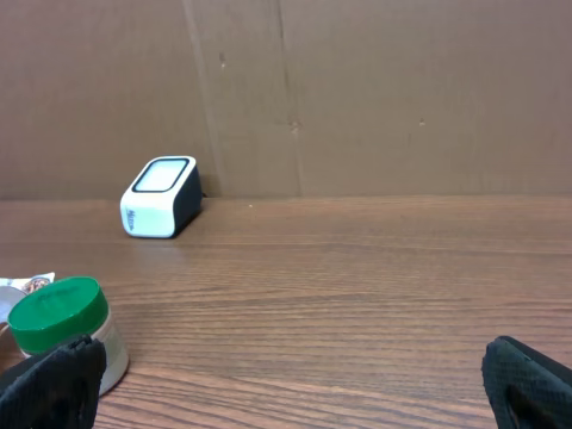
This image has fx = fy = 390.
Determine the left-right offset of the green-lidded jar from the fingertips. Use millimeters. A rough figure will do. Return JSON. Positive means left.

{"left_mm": 184}

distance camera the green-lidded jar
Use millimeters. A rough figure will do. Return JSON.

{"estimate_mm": 294}

